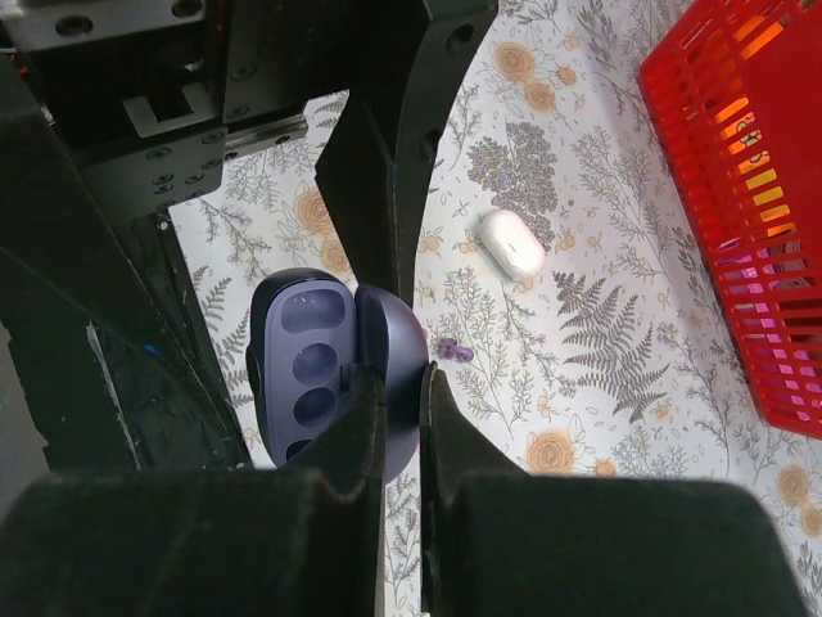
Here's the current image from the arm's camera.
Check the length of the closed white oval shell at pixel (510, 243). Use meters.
about 0.069 m
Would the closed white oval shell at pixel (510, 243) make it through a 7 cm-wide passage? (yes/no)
yes
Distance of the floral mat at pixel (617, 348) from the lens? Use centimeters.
about 46.6 cm
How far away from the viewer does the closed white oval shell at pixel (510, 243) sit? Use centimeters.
about 42.9 cm
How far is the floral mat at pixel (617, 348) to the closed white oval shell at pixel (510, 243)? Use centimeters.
about 14.6 cm
